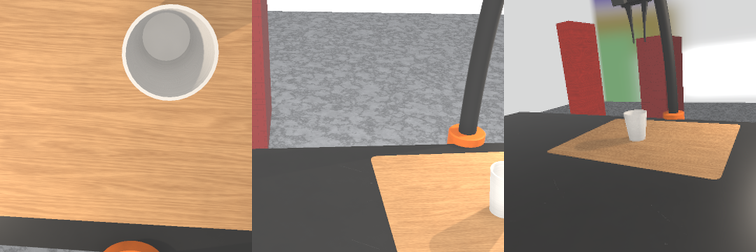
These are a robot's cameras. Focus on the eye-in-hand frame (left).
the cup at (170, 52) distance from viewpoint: 39 centimeters
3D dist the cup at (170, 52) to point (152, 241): 24 centimeters
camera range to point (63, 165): 45 centimeters
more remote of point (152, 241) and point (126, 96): point (152, 241)
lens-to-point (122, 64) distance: 40 centimeters
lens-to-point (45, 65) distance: 40 centimeters
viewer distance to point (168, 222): 47 centimeters
